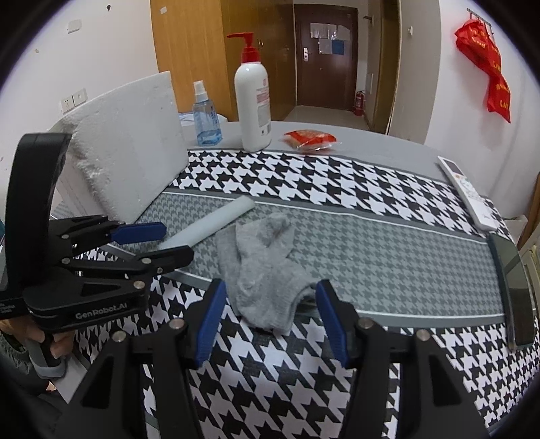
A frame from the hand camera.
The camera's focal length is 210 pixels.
> camera to the sock located at (259,266) distance pls
[inches]
about 5.7 inches
> Report the depth value at the red snack packet located at (310,138). [inches]
about 11.7 inches
> Estimate the true distance between the sock located at (259,266) and the blue spray bottle located at (206,118). [inches]
about 12.2 inches
> Estimate how far the white pump bottle located at (252,101) lies from the point at (393,255) in the physical scene. [inches]
about 10.5 inches
> So how far is the red snack packet located at (310,138) from the stick located at (216,222)? [inches]
about 8.0 inches
> What's the distance between the point at (253,81) and the point at (441,263)? [inches]
about 12.8 inches
> The stick located at (216,222) and the blue spray bottle located at (206,118): which of them is farther from the lens?
the blue spray bottle
> Which of the two, the point at (441,263) or the white pump bottle located at (252,101), is further from the camera?
the white pump bottle located at (252,101)
